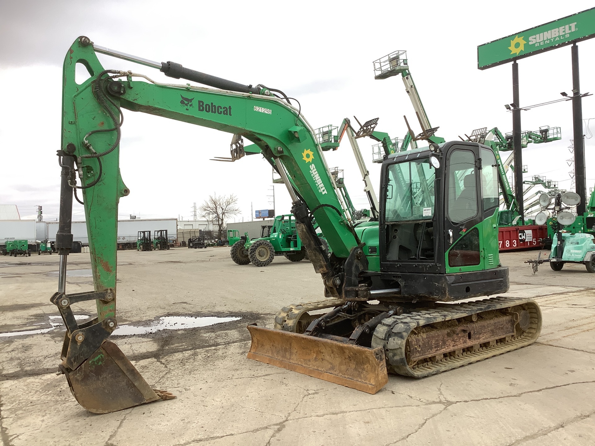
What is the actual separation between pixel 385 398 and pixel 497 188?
3438mm

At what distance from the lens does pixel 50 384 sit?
17.1 feet

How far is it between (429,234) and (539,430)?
107 inches

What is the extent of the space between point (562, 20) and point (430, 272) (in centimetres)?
3145

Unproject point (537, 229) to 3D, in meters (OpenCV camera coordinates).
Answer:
(13.67, 0.34, 26.22)

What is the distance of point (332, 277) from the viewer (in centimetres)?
609

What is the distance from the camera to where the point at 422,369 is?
523 cm

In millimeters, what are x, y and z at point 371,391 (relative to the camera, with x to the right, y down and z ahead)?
(737, 1684, 4617)

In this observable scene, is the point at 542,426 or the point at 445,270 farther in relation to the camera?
the point at 445,270

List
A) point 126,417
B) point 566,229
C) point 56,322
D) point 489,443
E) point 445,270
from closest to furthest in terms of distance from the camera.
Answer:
1. point 489,443
2. point 126,417
3. point 445,270
4. point 56,322
5. point 566,229

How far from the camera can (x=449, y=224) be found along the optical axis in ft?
18.5

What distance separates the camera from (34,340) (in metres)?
7.45

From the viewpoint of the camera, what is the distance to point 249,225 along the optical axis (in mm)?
71062

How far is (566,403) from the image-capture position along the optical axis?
4.25m

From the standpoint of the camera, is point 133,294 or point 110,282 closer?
point 110,282

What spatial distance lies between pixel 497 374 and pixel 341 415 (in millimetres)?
2172

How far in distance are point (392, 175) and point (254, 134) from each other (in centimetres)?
199

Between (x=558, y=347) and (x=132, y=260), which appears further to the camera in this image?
(x=132, y=260)

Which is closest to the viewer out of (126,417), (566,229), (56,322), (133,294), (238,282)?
(126,417)

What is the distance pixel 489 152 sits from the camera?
6.31m

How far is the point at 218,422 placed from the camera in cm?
396

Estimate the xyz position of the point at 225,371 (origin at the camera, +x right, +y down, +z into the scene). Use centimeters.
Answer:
(-86, 178, 552)

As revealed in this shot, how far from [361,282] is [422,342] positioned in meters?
1.24
